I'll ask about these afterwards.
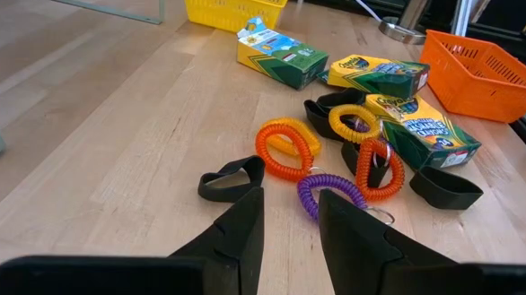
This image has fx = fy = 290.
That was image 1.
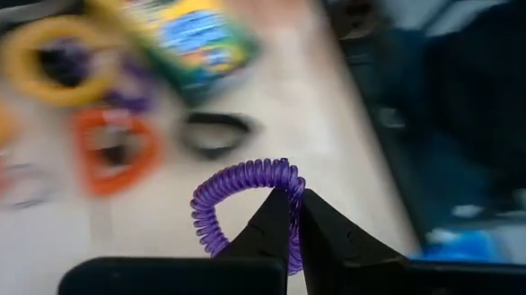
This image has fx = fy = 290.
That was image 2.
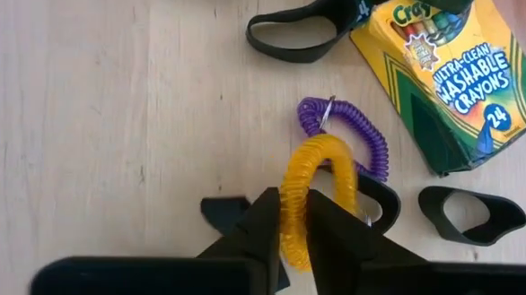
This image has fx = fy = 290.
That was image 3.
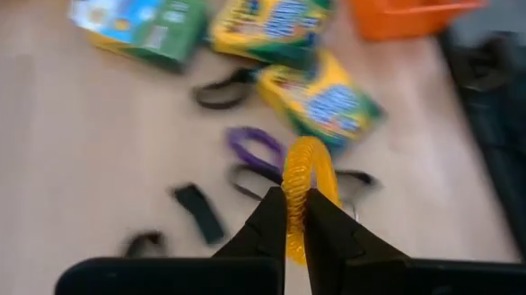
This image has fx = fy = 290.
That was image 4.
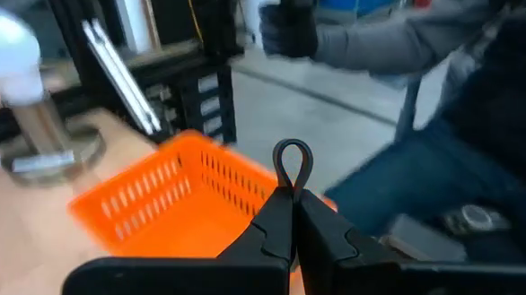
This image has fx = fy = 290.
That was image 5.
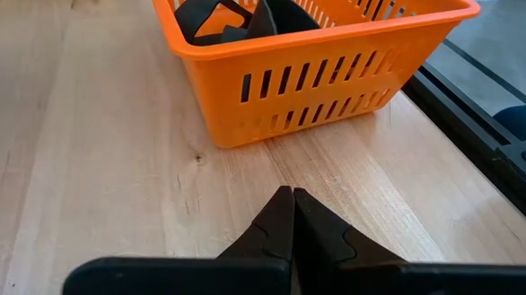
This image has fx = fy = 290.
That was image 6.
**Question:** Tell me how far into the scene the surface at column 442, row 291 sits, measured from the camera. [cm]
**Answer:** 3.6 cm.

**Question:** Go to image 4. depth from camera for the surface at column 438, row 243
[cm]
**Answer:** 26.5 cm.

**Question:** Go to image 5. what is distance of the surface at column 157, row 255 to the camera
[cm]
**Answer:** 22.7 cm.

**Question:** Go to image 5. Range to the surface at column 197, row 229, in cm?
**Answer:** 24.9 cm.

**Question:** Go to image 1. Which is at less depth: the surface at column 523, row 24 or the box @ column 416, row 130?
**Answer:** The box @ column 416, row 130.

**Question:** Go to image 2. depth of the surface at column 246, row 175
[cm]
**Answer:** 10.6 cm.

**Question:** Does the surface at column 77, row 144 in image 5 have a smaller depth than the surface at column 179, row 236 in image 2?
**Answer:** Nope.

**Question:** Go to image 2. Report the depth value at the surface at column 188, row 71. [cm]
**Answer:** 19.2 cm.

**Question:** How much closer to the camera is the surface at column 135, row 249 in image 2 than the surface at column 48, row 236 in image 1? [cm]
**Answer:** 4.0 cm.

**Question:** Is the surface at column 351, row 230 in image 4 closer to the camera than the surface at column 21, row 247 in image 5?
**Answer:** Yep.

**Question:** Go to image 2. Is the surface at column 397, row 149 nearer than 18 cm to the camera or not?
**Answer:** Nope.

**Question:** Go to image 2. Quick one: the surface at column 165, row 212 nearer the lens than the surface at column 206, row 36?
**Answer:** Yep.

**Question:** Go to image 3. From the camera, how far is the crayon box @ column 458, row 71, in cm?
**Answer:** 15.6 cm.

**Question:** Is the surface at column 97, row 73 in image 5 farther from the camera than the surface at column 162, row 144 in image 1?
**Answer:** Yep.

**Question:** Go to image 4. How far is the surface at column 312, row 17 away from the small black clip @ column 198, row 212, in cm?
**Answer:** 19.9 cm.

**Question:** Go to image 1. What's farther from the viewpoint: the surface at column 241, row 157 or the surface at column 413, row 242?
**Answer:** The surface at column 241, row 157.

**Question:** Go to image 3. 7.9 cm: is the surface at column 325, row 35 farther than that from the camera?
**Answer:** Yep.

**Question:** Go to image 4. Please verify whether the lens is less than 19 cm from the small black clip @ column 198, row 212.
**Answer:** Nope.

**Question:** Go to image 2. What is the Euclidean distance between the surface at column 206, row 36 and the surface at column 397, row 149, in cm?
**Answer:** 21.6 cm.

